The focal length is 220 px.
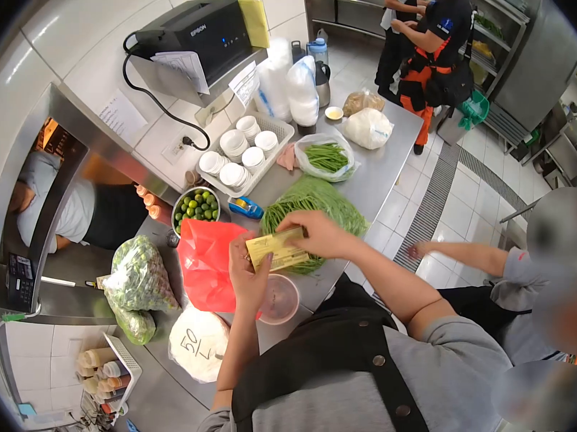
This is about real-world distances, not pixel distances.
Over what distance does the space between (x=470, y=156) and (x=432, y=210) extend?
35.46 inches

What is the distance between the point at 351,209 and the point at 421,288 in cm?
32.4

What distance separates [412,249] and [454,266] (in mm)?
1016

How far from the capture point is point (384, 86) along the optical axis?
73.52 inches

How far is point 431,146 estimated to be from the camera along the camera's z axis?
173.5 centimetres

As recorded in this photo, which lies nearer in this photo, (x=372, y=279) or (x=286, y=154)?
(x=372, y=279)

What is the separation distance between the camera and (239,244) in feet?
1.320

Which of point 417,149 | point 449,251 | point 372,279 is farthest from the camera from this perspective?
point 417,149

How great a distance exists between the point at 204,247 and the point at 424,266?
5.104 feet

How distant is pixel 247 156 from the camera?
0.714m

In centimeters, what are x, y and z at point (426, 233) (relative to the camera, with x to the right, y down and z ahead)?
(108.4, 13.3, 150.4)

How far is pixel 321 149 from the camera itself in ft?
2.256

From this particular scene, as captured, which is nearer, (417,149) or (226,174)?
(226,174)

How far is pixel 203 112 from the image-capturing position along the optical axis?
60.5cm

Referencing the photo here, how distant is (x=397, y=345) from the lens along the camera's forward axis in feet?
0.727

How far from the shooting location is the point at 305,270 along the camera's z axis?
607 millimetres

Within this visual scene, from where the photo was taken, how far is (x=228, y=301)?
1.677 ft

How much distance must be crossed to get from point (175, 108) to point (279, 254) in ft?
1.659

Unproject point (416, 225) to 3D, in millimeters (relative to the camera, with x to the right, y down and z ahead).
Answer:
(1007, 68, 1546)

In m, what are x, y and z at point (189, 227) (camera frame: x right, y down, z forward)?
(-0.243, 0.026, 0.505)

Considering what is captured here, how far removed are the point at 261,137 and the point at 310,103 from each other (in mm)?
201

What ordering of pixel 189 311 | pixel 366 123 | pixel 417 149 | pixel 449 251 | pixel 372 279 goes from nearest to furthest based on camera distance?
pixel 372 279, pixel 449 251, pixel 189 311, pixel 366 123, pixel 417 149
